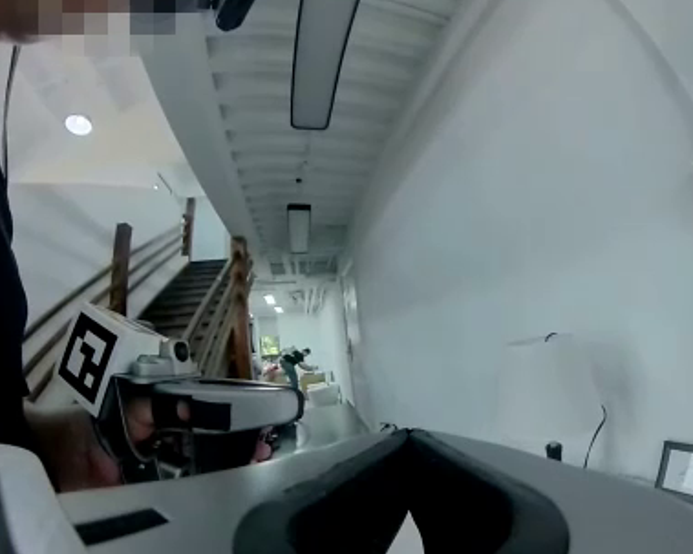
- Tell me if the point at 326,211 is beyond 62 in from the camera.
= Yes
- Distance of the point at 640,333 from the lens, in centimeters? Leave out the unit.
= 35.0
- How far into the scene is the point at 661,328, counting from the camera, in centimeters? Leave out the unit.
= 30.7
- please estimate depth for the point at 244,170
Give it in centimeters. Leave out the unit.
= 233.2
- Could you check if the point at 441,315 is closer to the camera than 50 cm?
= No
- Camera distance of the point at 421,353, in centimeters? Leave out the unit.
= 148.9
